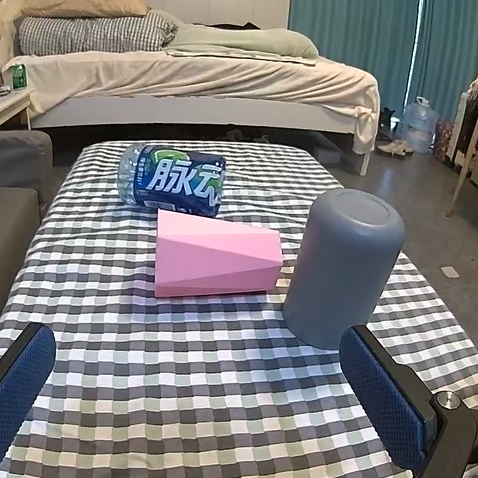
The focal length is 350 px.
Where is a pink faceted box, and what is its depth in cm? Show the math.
Location: (215, 256)
Opposite edges: (156, 253), (282, 260)
Span in pixels = √((282 - 156)² + (260 - 253)²) = 126 px
Physical span ≈ 9.5 cm
Distance = focal length × physical span / span in pixels = 350 × 9.5 / 126 = 26.4 cm
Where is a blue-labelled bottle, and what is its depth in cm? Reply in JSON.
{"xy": [176, 179], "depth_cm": 35.1}
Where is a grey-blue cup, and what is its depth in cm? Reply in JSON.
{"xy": [344, 267], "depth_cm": 19.8}
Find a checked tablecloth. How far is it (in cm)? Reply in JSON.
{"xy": [186, 405], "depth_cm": 19.2}
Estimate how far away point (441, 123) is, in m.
2.327
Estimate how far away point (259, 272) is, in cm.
25.7
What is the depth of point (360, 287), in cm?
20.3
